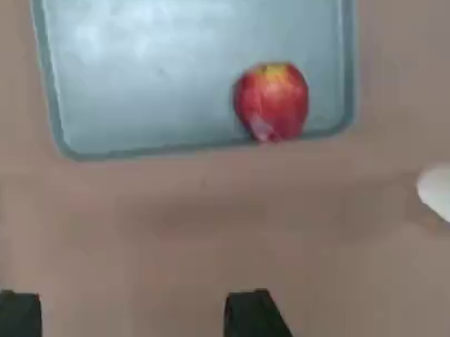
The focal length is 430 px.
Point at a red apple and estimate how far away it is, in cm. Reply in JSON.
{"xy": [273, 90], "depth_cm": 45.9}
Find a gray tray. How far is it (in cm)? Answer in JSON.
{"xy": [153, 12], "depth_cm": 48.3}
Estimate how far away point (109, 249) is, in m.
0.540
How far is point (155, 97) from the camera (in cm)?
50.1
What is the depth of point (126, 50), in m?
0.492
